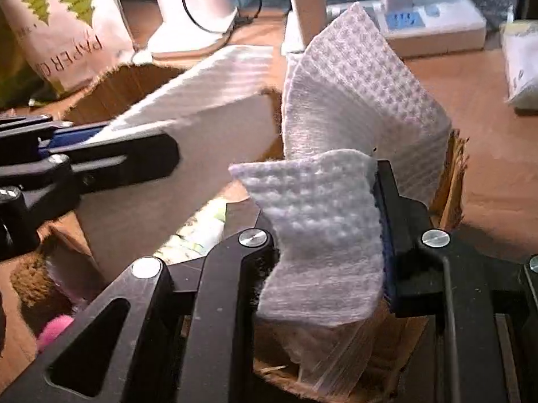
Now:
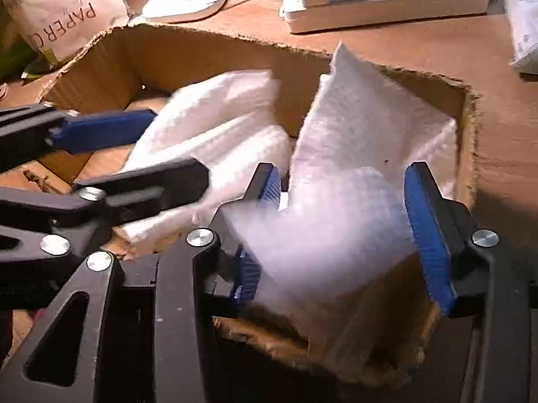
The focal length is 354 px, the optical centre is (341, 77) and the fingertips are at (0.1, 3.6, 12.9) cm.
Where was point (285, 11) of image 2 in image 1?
[286, 50]
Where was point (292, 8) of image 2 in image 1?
[292, 47]
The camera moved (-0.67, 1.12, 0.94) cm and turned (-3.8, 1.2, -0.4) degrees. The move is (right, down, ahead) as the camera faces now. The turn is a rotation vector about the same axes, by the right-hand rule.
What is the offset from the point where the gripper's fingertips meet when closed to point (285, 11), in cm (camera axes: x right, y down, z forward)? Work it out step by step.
Match in image 1: (286, 50)
Lens distortion: small
Without the rotation = (286, 50) rotated by (3.8, -1.2, 0.4) degrees = (278, 26)
Parallax in y = 26 − 11 = 15 px
Pixels from centre = 26 − 77 = -51 px
Depth = (focal length × move down − pixels from centre × move ahead) ÷ parallax = (354 × 1.12 − (-51) × 0.94) ÷ 15 = (396.48 − (-47.94)) ÷ 15 = 444.42 ÷ 15 = 29.6 cm
Right of the camera ≈ -4.7 cm
Down from the camera ≈ -5.7 cm
Offset = (right, down, depth) − fingertips = (-4.7, -5.7, 29.6) − (0.1, 3.6, 12.9) = (-4.8, -9.3, 16.7) cm
Is that point where the fingertips would close? no
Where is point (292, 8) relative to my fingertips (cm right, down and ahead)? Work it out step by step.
Match in image 1: (292, 47)
Lens distortion: small
Without the rotation = (292, 47) rotated by (3.8, -1.2, 0.4) degrees = (284, 23)
Parallax in y = 23 − 8 = 15 px
Pixels from centre = 23 − 77 = -54 px
Depth = (focal length × move down − pixels from centre × move ahead) ÷ parallax = (354 × 1.12 − (-54) × 0.94) ÷ 15 = (396.48 − (-50.76)) ÷ 15 = 447.24 ÷ 15 = 29.8 cm
Right of the camera ≈ -4.2 cm
Down from the camera ≈ -6.0 cm
Offset = (right, down, depth) − fingertips = (-4.2, -6.0, 29.8) − (0.1, 3.6, 12.9) = (-4.3, -9.6, 16.9) cm
Is that point where the fingertips would close? no
